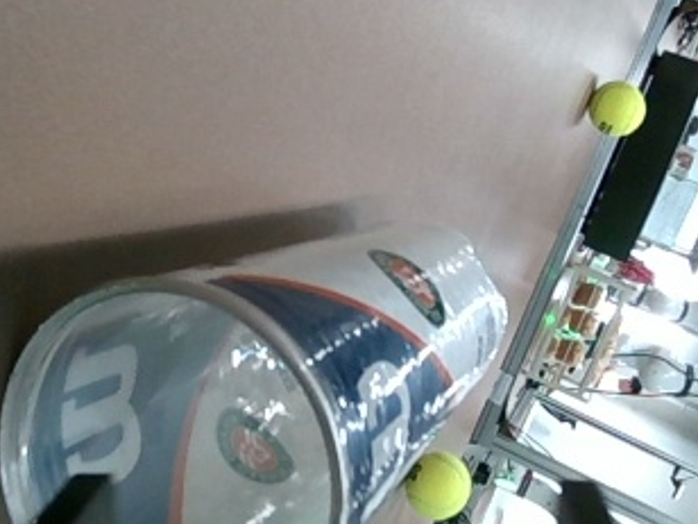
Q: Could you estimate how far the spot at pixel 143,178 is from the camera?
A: 0.19 m
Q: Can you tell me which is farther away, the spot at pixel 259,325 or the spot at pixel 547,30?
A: the spot at pixel 547,30
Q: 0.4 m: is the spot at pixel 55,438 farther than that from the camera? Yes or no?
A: no
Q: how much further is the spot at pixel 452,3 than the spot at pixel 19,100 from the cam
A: 0.20 m
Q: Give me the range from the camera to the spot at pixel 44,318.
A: 0.18 m
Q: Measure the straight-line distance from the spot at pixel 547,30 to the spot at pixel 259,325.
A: 0.45 m
